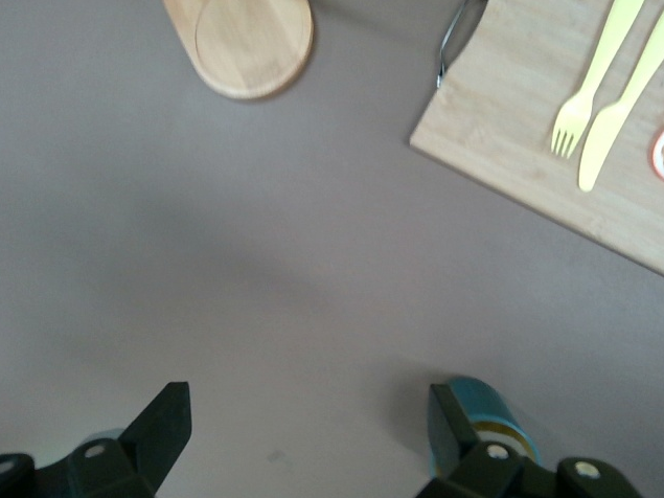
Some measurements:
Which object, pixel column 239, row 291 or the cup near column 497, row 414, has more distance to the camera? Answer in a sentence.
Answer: Pixel column 239, row 291 is more distant.
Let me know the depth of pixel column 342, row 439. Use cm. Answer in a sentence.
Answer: It's roughly 42.5 cm from the lens.
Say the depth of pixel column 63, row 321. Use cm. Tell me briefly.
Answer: Maybe 48.4 cm.
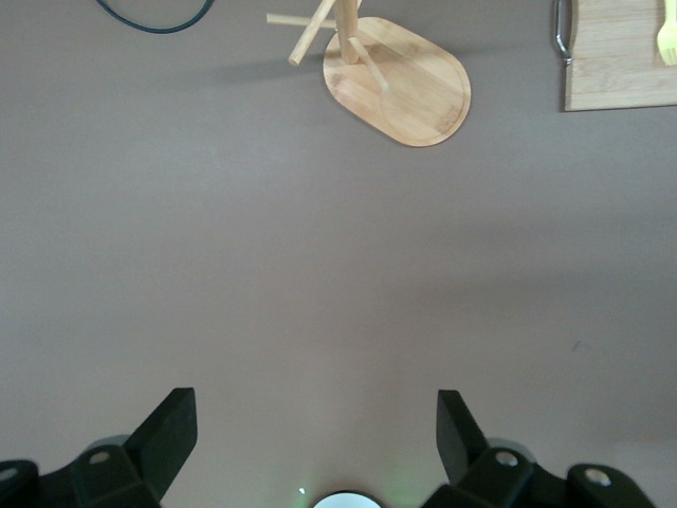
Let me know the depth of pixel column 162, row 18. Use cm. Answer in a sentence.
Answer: It's roughly 58.7 cm from the lens.
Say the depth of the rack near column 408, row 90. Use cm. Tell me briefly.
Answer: Maybe 58.0 cm.
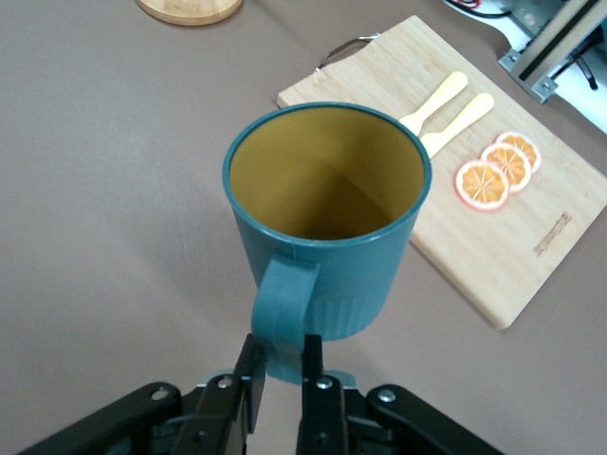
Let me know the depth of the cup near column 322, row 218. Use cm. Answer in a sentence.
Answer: It's roughly 22.2 cm from the lens.
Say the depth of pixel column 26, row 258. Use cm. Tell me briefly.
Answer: Maybe 31.2 cm.
